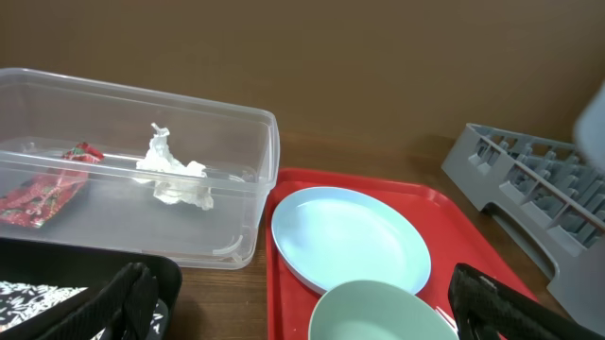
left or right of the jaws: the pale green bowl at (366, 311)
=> Right.
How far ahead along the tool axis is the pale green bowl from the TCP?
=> 11.6 cm.
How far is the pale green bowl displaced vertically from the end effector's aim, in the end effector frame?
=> Down by 15.6 cm.
